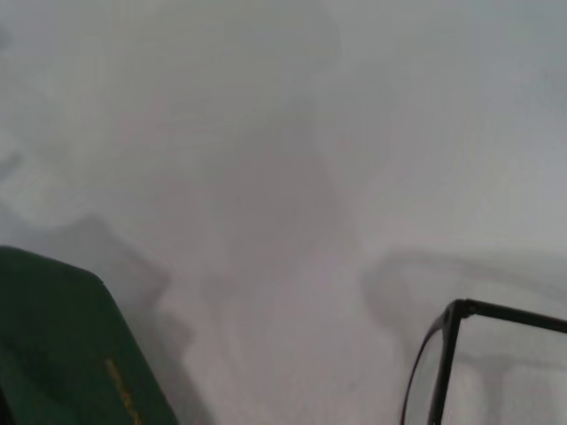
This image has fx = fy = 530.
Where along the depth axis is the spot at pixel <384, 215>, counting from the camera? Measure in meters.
0.287 meters
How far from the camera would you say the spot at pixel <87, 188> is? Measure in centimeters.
28.5 centimeters
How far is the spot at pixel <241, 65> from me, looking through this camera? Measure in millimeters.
323 millimeters
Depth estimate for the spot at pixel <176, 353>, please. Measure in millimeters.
253 millimeters
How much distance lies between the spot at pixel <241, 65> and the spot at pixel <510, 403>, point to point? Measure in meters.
0.232 meters
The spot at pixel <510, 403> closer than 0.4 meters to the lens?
yes
